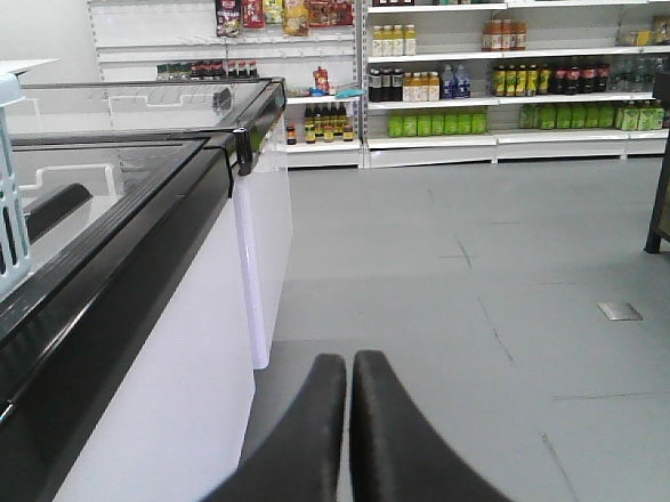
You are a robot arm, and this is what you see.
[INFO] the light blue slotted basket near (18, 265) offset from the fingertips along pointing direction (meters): 0.290
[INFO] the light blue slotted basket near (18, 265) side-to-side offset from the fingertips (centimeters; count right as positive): -24.2
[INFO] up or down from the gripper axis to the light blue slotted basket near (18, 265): down
